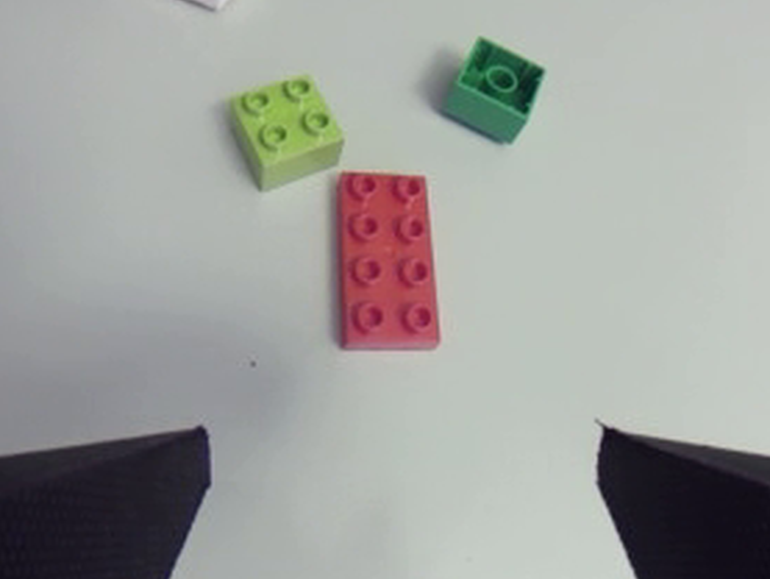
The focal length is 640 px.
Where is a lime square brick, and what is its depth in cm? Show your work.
Position in the image: (290, 137)
Endpoints: (244, 145), (330, 114)
Size in the image = √((330 − 244)² + (145 − 114)²) = 91 px
Actual size ≈ 3.2 cm
Depth = focal length × actual size / size in the image = 640 × 3.2 / 91 = 22.5 cm
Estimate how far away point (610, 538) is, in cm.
20.5
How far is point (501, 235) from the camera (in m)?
0.239
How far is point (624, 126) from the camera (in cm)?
27.8
